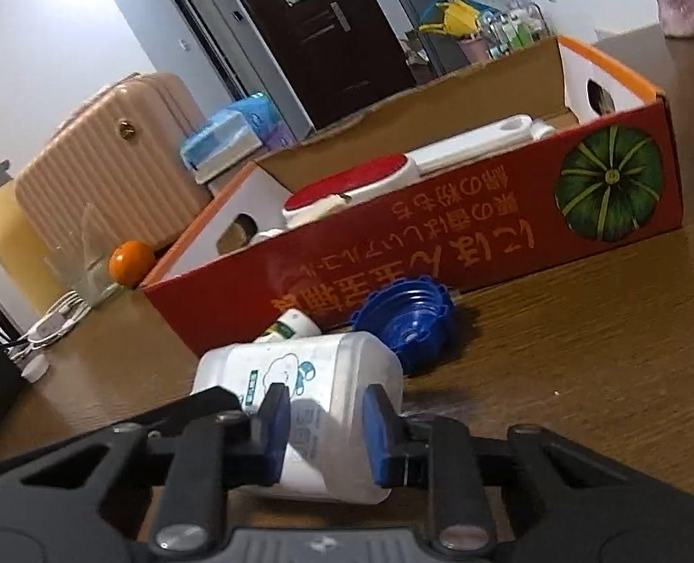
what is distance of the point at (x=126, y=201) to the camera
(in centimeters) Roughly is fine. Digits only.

61

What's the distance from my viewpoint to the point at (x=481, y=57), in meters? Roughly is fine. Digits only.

2.32

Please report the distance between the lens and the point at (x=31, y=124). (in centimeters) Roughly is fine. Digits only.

268

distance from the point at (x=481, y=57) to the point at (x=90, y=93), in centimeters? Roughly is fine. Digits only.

236

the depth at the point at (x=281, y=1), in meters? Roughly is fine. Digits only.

4.14

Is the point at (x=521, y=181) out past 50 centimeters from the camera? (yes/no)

No.

